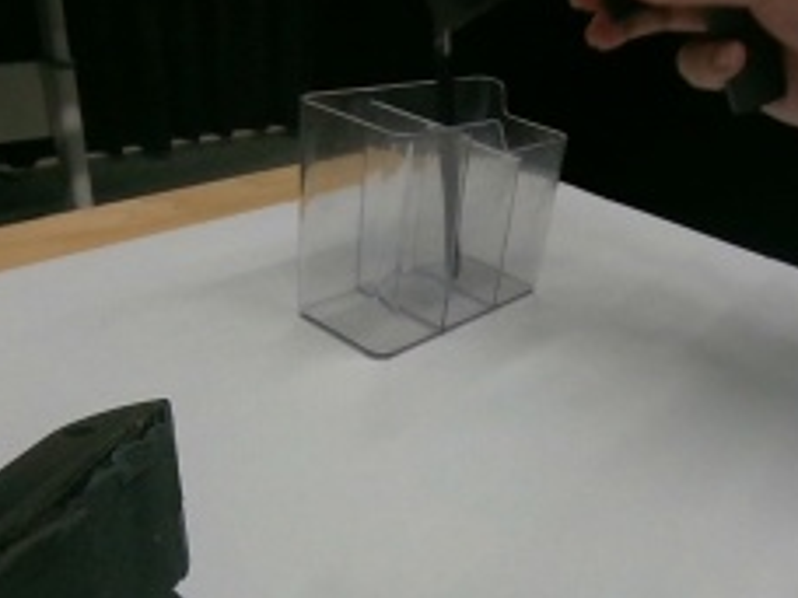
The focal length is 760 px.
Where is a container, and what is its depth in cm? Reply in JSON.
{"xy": [400, 278], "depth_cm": 33.0}
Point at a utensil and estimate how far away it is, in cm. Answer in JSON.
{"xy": [446, 183], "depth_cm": 32.0}
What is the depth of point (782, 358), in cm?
40.5
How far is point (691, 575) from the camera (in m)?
0.261
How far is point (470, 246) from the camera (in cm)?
35.8
